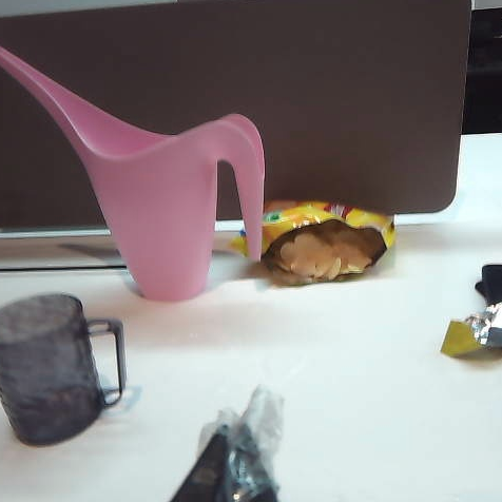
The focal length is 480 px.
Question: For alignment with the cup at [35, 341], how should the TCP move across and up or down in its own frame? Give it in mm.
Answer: left: 173mm, down: 160mm

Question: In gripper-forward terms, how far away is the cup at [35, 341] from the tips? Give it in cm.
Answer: 19.8cm

